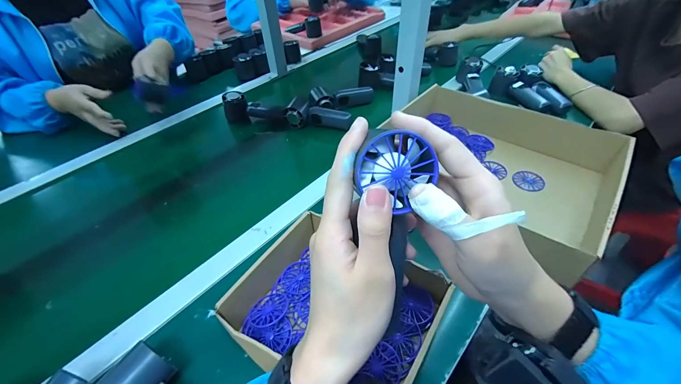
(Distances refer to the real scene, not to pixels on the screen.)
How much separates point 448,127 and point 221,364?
57.6 cm

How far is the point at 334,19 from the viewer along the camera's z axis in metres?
1.145

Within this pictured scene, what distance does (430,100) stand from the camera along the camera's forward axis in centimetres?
67.6

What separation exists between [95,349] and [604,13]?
115.6 cm

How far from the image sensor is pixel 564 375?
7.46 inches

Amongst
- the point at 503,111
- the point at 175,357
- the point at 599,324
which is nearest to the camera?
the point at 599,324

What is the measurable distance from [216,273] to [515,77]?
0.768 metres

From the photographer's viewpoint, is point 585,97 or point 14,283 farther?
point 14,283

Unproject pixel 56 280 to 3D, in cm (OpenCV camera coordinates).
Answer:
(-82.5, 25.6, 88.8)

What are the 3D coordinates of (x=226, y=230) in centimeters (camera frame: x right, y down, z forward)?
(-42.3, 14.1, 113.4)

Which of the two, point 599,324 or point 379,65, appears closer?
point 599,324

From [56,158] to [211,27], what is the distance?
3.561 ft

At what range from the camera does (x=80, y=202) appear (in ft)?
3.030

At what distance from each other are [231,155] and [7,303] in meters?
0.721

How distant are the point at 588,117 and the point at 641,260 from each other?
2.970 feet

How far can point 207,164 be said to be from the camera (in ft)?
3.574

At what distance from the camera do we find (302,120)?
0.685 m

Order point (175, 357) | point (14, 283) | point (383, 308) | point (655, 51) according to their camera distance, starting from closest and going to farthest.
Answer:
1. point (383, 308)
2. point (175, 357)
3. point (655, 51)
4. point (14, 283)

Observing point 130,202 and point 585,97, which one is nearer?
point 585,97

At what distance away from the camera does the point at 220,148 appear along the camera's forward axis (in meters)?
1.091

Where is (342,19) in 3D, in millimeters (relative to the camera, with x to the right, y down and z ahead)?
(6, -636, 1131)

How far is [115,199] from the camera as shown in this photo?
966 millimetres

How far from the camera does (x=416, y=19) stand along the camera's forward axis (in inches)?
20.55
